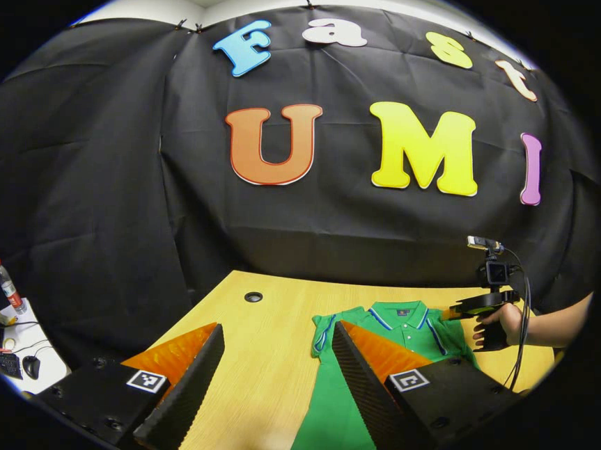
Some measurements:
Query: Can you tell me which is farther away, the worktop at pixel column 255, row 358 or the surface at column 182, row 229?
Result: the surface at column 182, row 229
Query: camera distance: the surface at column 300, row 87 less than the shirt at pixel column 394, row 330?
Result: no
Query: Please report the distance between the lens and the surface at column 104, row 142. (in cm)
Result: approximately 41.9 centimeters
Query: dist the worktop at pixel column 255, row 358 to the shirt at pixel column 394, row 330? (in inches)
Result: approximately 12.9 inches
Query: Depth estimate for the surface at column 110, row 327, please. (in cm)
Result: approximately 47.6 centimeters
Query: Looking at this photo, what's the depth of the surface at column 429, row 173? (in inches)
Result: approximately 21.7 inches
